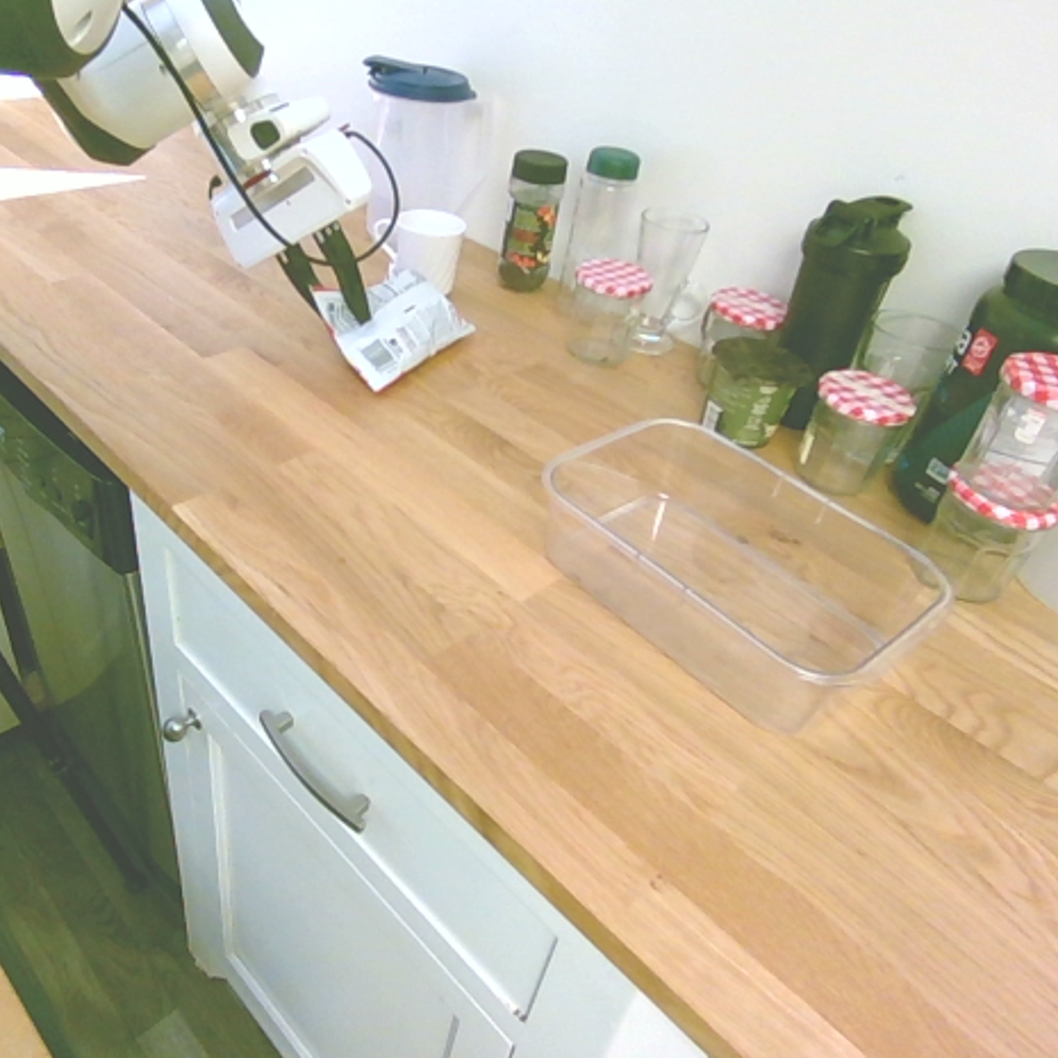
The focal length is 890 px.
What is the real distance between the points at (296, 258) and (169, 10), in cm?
25.8
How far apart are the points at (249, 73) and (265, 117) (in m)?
0.05
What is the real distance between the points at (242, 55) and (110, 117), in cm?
11.8
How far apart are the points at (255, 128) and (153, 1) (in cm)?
12.6
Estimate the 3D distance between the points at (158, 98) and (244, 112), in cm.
10.2
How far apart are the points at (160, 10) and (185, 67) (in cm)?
4.4
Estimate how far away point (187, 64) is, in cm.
70.9
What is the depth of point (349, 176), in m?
0.80
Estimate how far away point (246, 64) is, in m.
0.73
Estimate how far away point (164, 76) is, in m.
0.71
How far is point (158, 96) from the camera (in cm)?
72.0
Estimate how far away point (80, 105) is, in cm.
68.8
